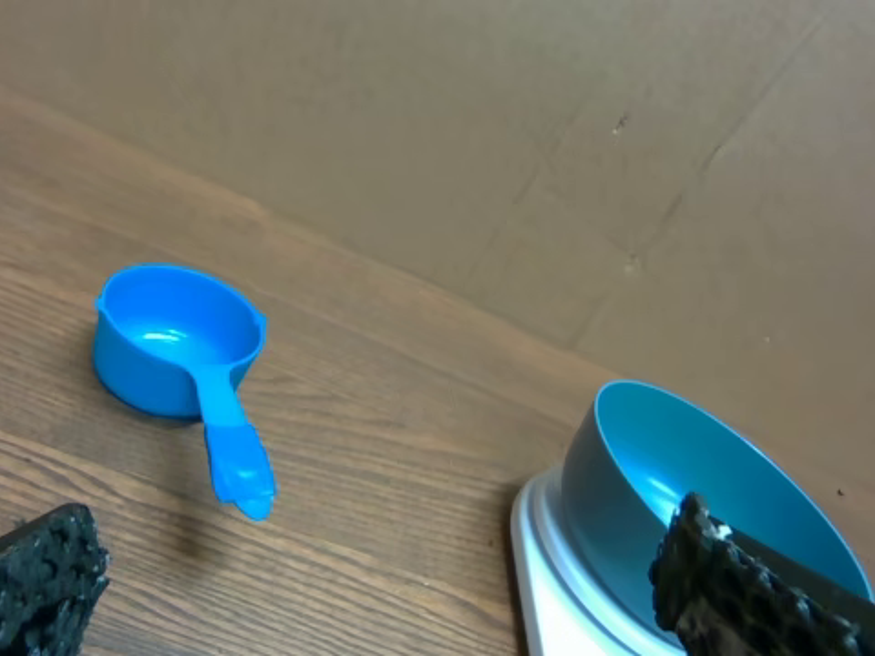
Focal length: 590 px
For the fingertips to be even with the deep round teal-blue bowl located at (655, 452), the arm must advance 25.5 cm.
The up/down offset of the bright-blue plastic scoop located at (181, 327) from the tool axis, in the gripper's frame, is 8.5 cm down.
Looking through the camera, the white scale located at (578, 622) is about 30.7 cm away.
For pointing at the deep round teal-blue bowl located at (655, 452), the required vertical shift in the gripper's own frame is down.
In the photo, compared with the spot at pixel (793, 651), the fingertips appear higher.
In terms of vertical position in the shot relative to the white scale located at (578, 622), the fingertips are further up.
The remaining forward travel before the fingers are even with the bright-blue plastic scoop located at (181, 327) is 25.4 cm.
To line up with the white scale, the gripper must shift right.
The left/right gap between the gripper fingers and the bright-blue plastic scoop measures 12.9 cm to the left.
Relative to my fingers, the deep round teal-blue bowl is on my right.
